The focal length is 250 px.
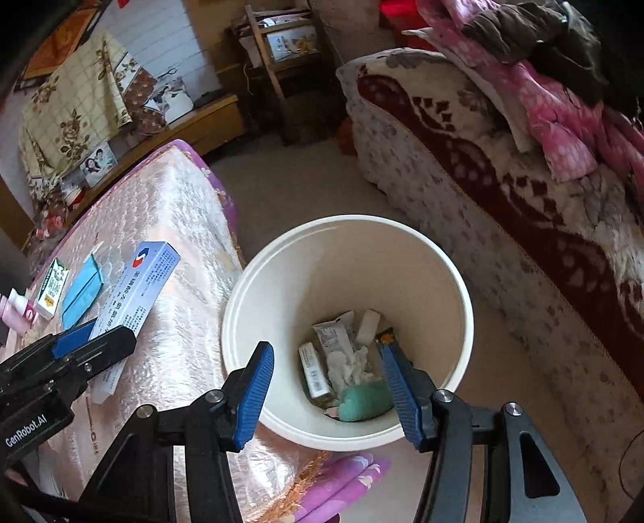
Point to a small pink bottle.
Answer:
(13, 313)

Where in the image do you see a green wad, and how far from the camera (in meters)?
(362,400), 0.367 meters

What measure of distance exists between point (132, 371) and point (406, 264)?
1.080ft

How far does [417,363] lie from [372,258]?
20.1cm

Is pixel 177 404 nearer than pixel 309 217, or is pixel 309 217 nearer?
pixel 177 404

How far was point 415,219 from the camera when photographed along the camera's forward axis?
0.701m

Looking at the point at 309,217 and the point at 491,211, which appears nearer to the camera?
the point at 491,211

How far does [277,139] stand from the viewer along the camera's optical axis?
54.04 inches

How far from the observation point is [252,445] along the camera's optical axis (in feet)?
0.646

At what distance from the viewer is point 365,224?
0.998 feet

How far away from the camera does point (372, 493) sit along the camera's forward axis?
0.396 metres

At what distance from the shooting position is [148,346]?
166 mm

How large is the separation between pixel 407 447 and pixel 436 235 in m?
0.541

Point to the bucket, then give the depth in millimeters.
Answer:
[250,290], 299 millimeters

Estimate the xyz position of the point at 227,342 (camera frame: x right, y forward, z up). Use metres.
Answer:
(-0.105, 0.251, -0.062)

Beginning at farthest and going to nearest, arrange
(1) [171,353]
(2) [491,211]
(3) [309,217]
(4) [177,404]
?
1. (3) [309,217]
2. (2) [491,211]
3. (1) [171,353]
4. (4) [177,404]

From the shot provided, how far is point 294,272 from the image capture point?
0.356m

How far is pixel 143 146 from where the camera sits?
989 millimetres

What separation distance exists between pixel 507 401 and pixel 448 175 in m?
0.531

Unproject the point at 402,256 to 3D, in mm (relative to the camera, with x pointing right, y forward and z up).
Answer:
(101, 309, 37)
